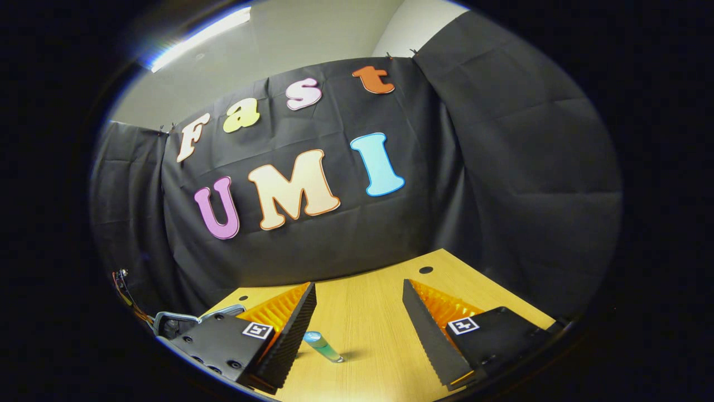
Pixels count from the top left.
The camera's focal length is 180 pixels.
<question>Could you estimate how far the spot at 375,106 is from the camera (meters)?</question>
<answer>0.75 m</answer>
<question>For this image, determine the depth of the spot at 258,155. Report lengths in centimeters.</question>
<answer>72 cm</answer>
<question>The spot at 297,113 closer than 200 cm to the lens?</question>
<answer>yes</answer>
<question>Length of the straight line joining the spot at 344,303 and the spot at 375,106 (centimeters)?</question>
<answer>98 cm</answer>
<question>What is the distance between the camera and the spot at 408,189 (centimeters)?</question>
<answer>72 cm</answer>
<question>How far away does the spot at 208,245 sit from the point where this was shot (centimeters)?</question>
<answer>71 cm</answer>
